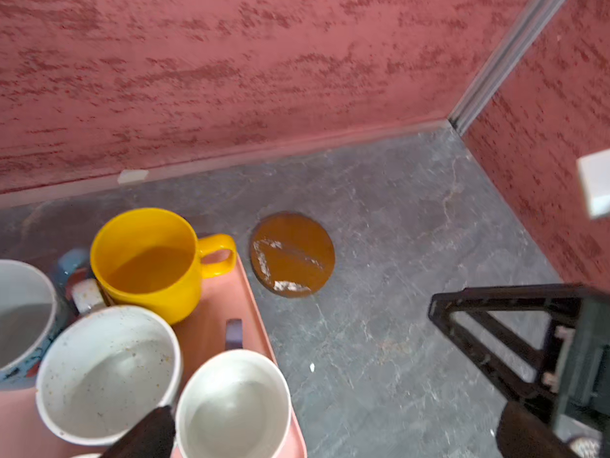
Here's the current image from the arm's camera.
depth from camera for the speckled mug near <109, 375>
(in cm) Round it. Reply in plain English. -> 33 centimeters or so.
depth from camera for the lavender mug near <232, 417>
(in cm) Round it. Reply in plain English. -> 33 centimeters or so.
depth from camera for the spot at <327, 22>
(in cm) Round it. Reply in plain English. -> 40 centimeters or so.
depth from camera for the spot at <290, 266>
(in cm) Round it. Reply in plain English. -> 42 centimeters or so.
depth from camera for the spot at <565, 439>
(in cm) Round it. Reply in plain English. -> 39 centimeters or so.
